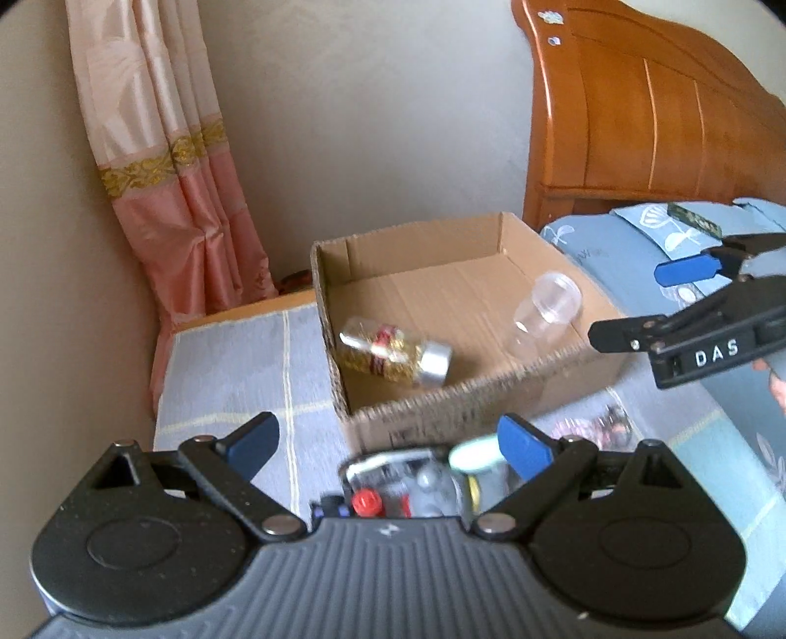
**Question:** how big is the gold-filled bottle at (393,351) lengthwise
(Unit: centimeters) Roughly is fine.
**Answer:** 9 centimeters.

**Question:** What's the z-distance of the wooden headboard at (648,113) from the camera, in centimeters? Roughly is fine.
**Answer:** 64 centimeters.

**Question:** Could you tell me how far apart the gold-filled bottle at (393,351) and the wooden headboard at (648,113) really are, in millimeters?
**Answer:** 958 millimeters.

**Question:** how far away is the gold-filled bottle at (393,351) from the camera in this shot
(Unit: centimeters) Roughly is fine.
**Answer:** 28 centimeters.

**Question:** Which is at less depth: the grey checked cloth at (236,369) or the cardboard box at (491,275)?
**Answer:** The grey checked cloth.

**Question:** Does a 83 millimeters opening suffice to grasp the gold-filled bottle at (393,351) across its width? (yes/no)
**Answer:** Yes.

